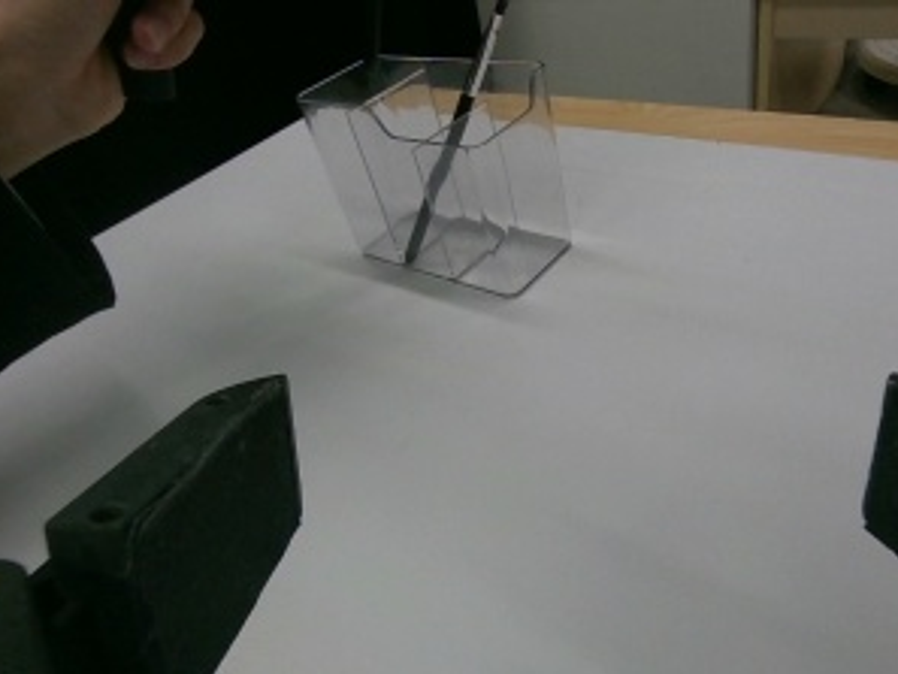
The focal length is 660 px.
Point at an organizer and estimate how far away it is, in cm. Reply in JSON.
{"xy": [467, 167], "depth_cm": 29.8}
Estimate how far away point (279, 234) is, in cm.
45.9
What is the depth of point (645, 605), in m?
0.210
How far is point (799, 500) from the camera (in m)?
0.227
